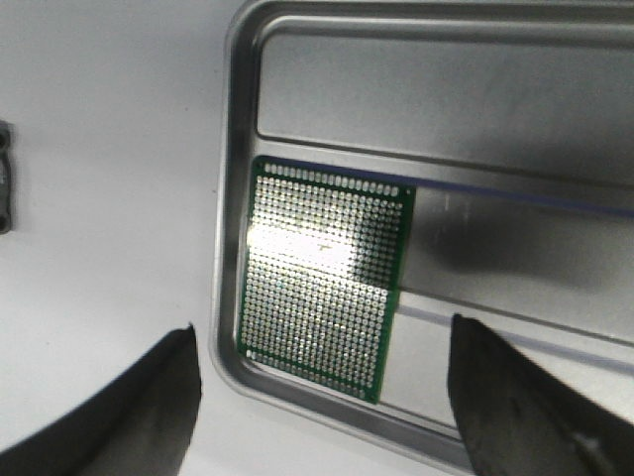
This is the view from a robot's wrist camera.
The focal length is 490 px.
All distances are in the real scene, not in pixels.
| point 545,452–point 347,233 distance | 4 inches. |
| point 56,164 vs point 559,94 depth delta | 4 inches. |
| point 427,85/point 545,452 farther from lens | Point 427,85. |
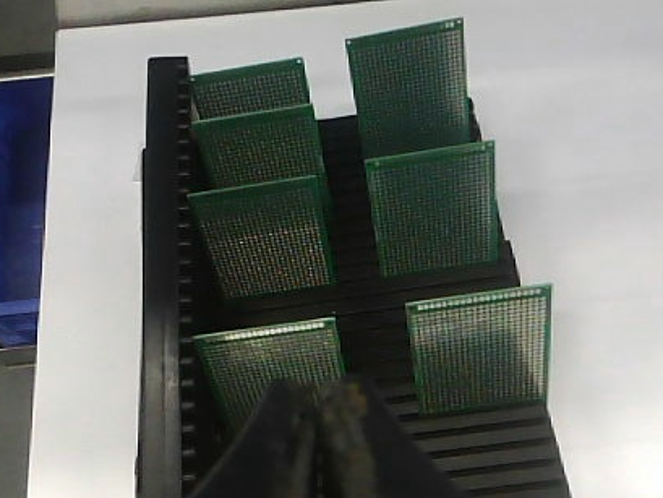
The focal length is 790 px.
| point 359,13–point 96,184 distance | 8 inches. |
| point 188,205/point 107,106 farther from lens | Point 107,106. |
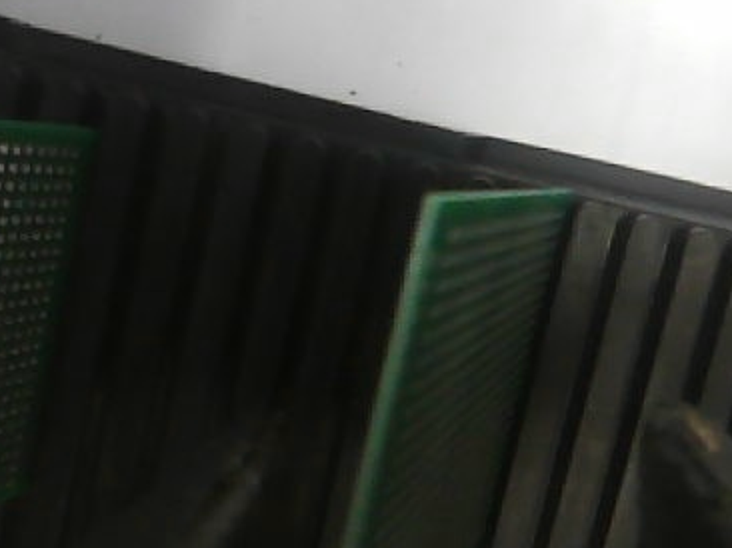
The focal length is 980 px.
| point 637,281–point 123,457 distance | 3 inches. |
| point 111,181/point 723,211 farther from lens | Point 723,211. |
